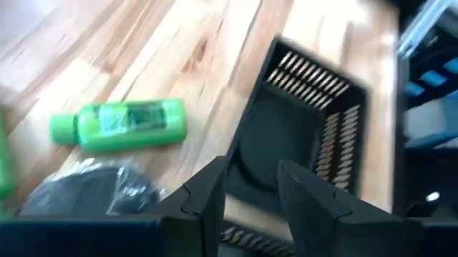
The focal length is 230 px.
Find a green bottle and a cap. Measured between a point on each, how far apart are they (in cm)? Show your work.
Green bottle: pixel (111, 126), depth ≈ 17.5 cm
Cap: pixel (62, 126), depth ≈ 16.9 cm
Gap in the image plane ≈ 3.4 cm
Depth gap = 17.5 - 16.9 = 0.6 cm
Distance = √(gap in the image plane² + depth gap²) = √(3.4² + 0.6²) = 3.5 cm
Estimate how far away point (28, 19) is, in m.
0.207
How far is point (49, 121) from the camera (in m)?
0.186
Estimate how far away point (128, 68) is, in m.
0.221
